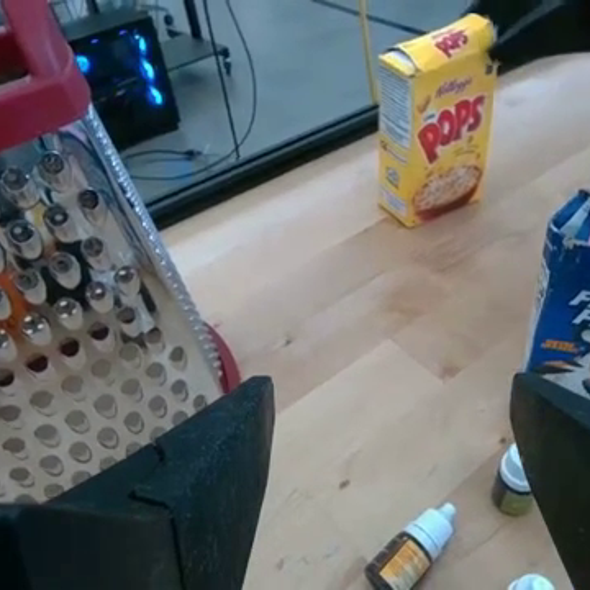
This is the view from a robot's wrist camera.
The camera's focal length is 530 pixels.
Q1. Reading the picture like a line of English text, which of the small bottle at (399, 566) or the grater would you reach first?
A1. the grater

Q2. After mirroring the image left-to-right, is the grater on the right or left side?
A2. right

